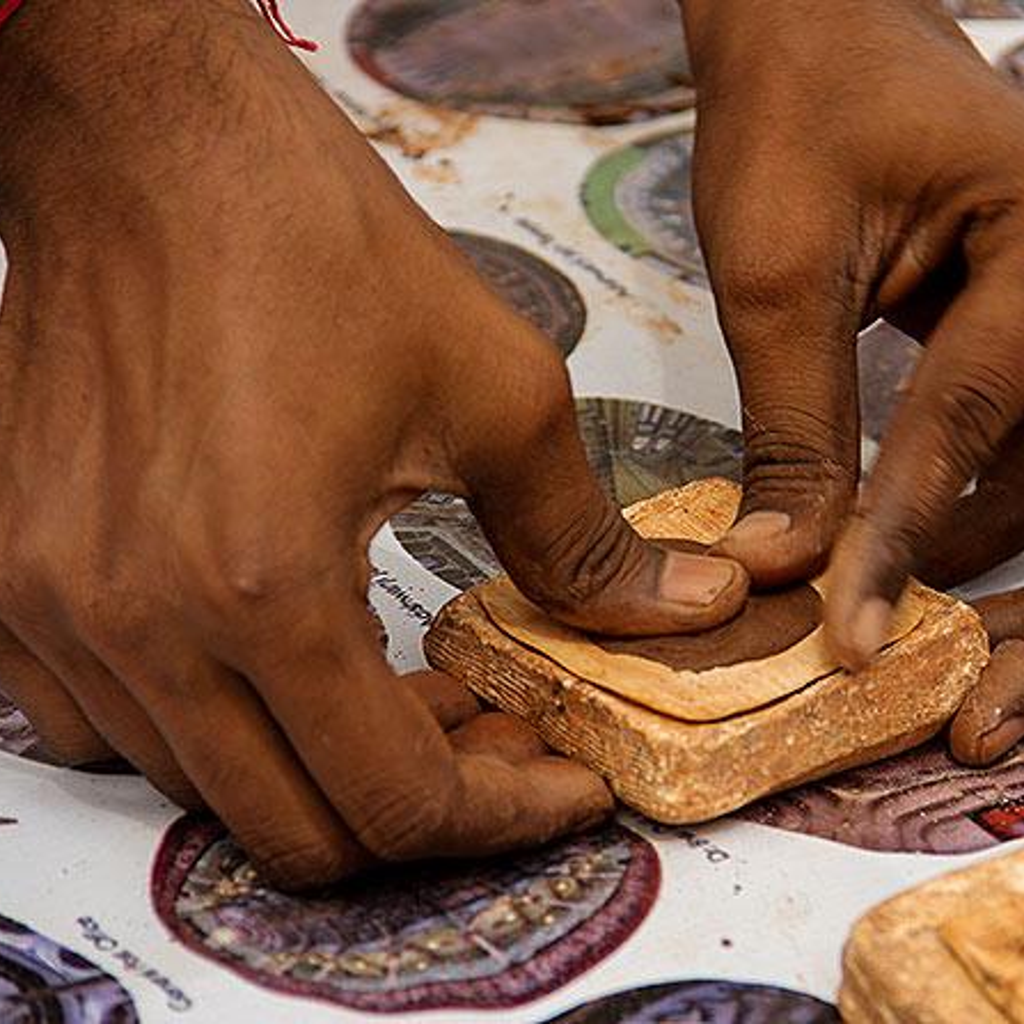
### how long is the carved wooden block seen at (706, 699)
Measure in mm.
90 mm

